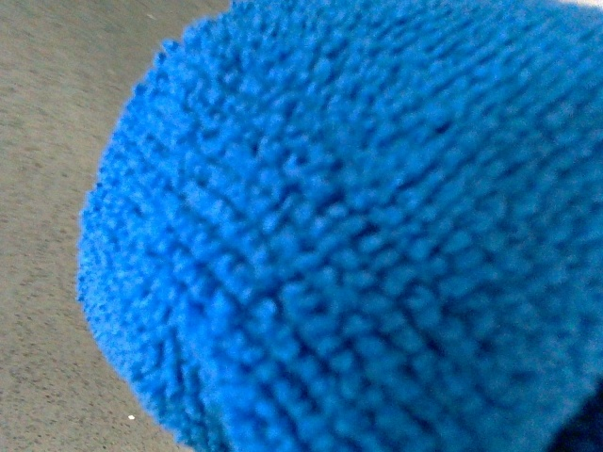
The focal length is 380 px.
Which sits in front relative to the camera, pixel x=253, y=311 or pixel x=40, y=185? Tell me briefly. Out of pixel x=253, y=311 and pixel x=40, y=185, closest to the camera is pixel x=253, y=311.
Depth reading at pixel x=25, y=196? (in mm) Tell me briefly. Pixel x=25, y=196 lies at roughly 310 mm from the camera.
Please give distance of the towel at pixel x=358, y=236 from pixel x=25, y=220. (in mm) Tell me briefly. The straight-line distance between the towel at pixel x=358, y=236 and pixel x=25, y=220 is 359 mm.
